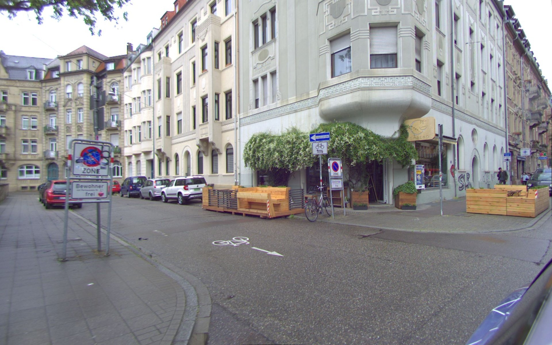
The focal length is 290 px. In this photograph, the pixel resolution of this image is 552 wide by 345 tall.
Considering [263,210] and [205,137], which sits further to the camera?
[205,137]

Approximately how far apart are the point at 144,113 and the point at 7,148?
90.8 feet

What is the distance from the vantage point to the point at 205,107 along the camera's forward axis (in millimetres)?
21921

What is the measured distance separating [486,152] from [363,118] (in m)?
15.0

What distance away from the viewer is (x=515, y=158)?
28506 millimetres

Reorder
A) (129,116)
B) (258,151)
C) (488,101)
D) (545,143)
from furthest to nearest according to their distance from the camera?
(545,143)
(129,116)
(488,101)
(258,151)

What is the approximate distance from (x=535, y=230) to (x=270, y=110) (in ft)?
40.9

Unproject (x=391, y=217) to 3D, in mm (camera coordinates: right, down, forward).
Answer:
(4082, 1585, 9775)

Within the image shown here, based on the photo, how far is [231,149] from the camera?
66.4ft

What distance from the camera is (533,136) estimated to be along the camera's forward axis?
37443 millimetres

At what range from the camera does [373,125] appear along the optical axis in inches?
471

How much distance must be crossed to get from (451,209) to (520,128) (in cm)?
2852

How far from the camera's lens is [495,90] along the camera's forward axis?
78.2 ft

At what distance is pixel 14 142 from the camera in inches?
1710

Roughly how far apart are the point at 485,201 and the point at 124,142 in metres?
39.6

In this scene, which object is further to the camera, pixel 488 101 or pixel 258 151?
pixel 488 101

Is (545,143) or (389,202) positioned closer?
(389,202)

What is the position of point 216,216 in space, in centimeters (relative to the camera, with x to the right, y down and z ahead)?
(-221, 180, 1130)

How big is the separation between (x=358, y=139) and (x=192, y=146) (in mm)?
16464

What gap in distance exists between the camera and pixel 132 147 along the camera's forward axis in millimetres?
35569

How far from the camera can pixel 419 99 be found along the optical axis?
11.5 meters

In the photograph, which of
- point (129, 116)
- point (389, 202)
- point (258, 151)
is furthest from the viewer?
point (129, 116)

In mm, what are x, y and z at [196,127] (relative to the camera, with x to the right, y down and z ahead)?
(-5867, -3068, 22004)
